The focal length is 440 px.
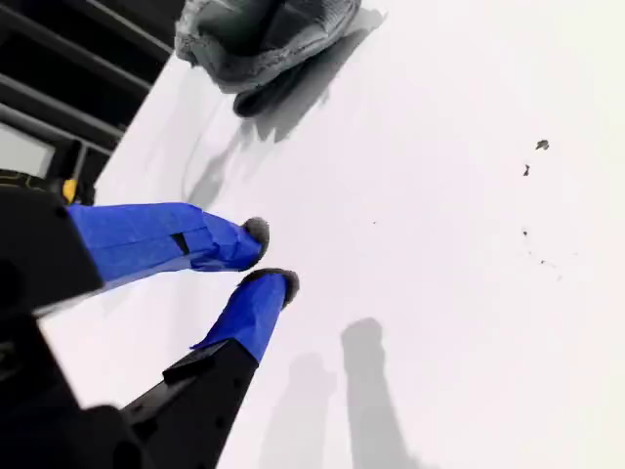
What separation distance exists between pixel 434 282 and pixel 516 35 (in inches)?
3.30

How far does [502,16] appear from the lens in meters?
0.149

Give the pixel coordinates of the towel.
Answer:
(265, 33)

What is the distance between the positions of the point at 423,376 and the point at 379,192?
7.0 cm

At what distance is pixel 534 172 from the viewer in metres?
0.123

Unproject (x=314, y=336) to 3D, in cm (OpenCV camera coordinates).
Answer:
(0.0, 4.0, 17.0)

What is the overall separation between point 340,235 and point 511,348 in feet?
0.266

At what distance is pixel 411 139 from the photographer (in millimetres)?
165

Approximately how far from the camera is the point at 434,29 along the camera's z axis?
17.5cm

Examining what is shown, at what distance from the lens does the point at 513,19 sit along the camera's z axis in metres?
0.145

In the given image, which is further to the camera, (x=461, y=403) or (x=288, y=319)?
(x=288, y=319)

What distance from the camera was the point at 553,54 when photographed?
0.130 meters

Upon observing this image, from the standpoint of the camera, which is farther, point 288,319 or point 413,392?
point 288,319

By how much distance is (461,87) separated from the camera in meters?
0.154

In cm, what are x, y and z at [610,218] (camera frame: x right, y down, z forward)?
(7.0, -0.4, 10.5)

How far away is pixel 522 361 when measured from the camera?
11.1 cm

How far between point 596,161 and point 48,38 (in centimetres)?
189.1

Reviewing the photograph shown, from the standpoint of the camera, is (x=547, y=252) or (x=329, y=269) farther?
(x=329, y=269)
